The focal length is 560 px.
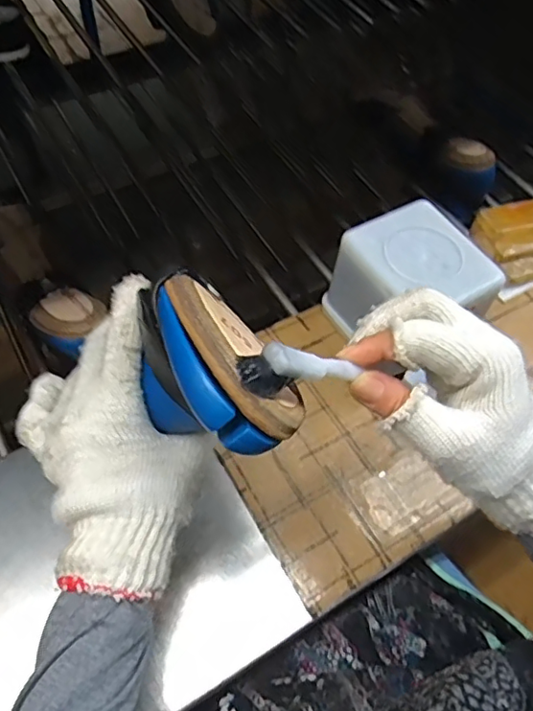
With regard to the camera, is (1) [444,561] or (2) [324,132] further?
(2) [324,132]

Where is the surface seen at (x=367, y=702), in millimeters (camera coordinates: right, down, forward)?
(69, 236, 384)

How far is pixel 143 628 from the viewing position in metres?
0.295

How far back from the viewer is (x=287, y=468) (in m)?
0.469

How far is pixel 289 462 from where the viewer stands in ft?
1.548

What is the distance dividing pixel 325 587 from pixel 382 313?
9.22 inches

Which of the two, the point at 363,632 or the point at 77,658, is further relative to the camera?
the point at 363,632

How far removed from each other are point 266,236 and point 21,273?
55.6 centimetres

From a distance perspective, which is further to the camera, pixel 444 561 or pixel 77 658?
pixel 444 561

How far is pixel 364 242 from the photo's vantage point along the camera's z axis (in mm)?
466

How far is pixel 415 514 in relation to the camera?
0.455m

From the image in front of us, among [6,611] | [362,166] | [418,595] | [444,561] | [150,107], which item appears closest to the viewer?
[6,611]

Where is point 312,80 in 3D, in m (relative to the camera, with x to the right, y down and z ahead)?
(0.066, -0.398, 0.815)

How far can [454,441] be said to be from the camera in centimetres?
27.3

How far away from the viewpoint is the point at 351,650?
17.54 inches

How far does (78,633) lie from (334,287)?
0.353m

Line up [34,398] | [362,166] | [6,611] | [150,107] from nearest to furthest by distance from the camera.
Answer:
[34,398]
[6,611]
[362,166]
[150,107]

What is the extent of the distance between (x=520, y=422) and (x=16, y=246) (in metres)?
0.500

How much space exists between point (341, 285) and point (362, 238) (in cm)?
5.5

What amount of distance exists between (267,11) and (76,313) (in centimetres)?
77.5

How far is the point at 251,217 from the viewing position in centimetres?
105.3

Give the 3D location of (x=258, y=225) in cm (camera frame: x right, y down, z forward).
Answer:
(-1.5, -24.0, 104.3)

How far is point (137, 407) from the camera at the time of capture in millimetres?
311
